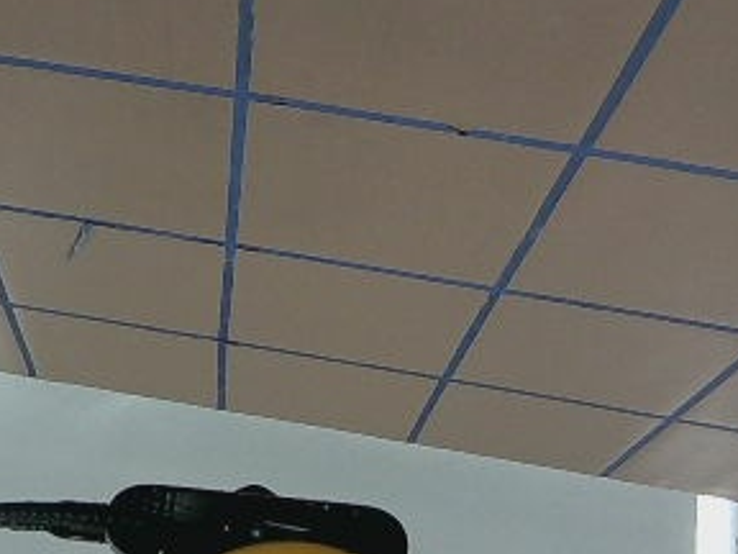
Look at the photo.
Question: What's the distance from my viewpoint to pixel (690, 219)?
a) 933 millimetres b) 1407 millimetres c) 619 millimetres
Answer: a

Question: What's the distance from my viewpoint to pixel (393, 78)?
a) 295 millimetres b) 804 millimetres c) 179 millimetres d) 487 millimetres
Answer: b

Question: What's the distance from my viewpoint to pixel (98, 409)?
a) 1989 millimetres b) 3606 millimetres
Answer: a

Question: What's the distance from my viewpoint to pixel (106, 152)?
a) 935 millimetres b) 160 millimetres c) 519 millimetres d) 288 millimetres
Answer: a

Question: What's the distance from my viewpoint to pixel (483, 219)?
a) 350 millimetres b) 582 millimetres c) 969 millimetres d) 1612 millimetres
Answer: c

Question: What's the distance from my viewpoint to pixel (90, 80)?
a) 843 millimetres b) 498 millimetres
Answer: a

